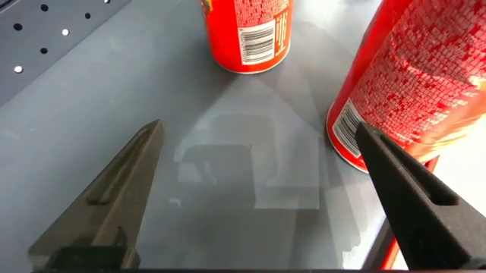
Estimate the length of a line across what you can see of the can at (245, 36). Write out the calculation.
True size ≈ 6.1 cm
Edge pixels: (208, 36), (289, 36)
Size in the image = 289 - 208 = 81 px
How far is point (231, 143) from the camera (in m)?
0.176
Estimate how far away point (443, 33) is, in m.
0.080
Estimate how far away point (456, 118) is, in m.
0.098
